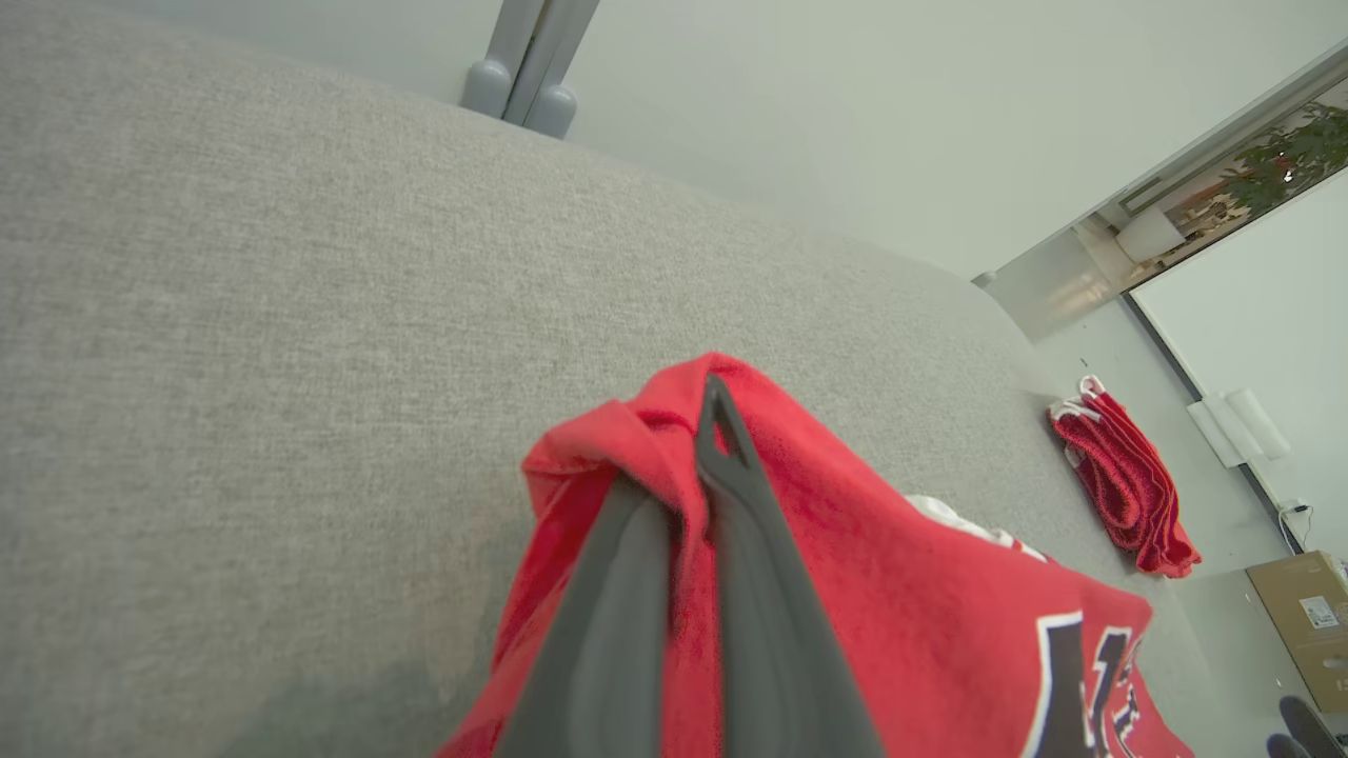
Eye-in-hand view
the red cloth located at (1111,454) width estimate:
2.2 inches
